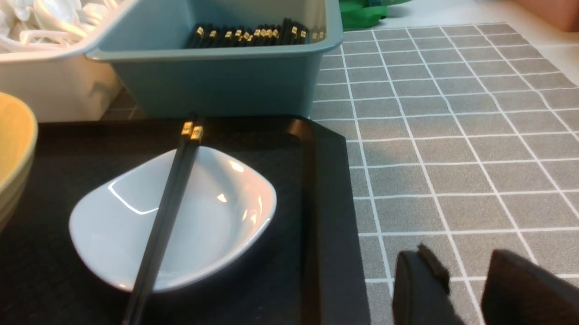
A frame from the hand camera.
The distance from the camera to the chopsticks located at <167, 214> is 292 millimeters.
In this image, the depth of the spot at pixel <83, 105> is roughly 428 millimeters.
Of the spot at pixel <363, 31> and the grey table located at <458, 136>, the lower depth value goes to the grey table located at <458, 136>.
